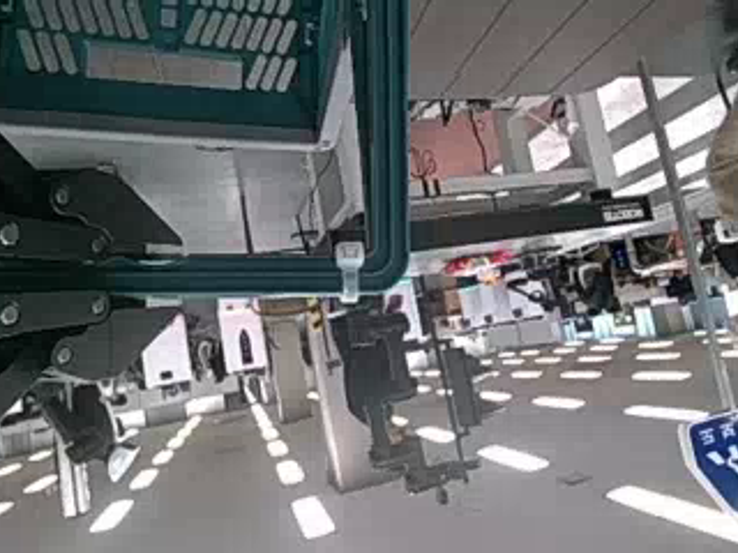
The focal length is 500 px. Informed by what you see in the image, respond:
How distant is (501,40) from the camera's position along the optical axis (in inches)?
21.99

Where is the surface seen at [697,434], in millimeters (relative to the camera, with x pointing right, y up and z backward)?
(1164, -561, -1713)

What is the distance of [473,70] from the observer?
611 mm

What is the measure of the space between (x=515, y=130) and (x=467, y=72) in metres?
1.762

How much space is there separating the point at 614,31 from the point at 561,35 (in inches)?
2.56

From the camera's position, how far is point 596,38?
1.899ft

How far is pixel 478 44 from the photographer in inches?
22.08

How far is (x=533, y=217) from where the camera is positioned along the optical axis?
65.24 inches

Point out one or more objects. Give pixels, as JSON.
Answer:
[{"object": "crate", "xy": [171, 56]}]

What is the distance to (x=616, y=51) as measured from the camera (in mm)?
618

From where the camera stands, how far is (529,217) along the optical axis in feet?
5.427

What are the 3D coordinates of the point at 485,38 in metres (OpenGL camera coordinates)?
(0.129, 0.265, -0.551)

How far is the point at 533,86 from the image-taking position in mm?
680
